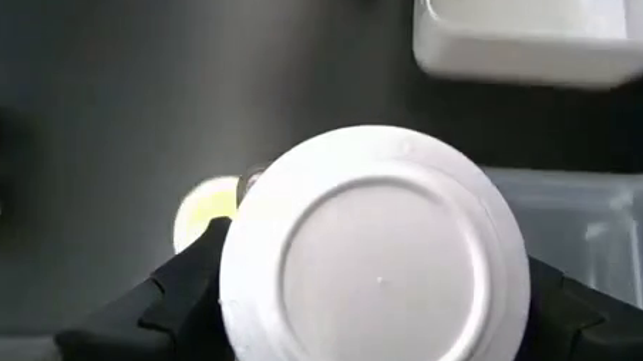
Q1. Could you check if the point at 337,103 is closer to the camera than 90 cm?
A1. yep

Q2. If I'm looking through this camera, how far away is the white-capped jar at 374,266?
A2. 6.9 cm

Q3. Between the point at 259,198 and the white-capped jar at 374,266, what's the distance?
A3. 2.1 cm

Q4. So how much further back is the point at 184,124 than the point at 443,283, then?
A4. 31.5 cm

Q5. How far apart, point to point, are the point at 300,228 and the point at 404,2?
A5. 39.1 cm

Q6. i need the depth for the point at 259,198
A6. 7.3 cm

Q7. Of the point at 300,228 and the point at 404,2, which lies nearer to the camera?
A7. the point at 300,228

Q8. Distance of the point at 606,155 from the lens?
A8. 39.0 cm

